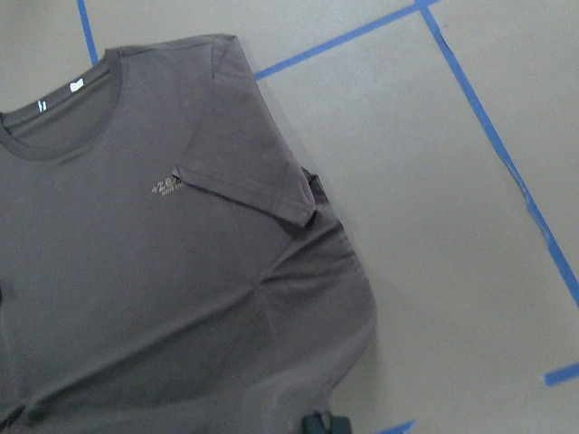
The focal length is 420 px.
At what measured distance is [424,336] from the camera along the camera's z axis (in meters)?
0.393

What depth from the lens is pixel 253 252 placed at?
435 millimetres

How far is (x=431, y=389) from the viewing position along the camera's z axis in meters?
0.381

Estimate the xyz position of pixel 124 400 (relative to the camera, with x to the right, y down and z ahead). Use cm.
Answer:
(-17.0, 18.9, 42.8)

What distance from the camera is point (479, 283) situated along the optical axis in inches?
15.57

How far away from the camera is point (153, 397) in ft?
1.388

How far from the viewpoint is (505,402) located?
0.368m

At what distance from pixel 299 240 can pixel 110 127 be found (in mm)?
283

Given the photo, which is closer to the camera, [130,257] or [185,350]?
[185,350]

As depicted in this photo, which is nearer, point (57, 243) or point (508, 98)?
point (508, 98)

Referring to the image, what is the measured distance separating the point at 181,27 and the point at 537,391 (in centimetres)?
56.0

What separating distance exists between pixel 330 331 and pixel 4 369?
0.365 metres

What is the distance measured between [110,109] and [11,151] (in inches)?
5.66

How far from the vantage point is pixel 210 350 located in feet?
1.381

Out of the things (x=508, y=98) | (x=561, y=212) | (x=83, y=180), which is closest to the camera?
(x=561, y=212)

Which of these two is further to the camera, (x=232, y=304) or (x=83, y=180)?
(x=83, y=180)

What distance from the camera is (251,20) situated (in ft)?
1.701

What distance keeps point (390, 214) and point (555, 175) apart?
0.162m

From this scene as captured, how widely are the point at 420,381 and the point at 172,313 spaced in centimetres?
25.3

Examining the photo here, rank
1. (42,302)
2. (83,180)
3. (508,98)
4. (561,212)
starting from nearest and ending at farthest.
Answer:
(561,212)
(508,98)
(42,302)
(83,180)

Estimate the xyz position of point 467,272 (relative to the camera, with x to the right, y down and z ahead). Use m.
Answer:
(0.169, 0.055, 0.400)

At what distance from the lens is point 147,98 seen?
51.9 cm

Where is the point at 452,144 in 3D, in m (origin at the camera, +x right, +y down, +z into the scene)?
(0.168, -0.074, 0.433)
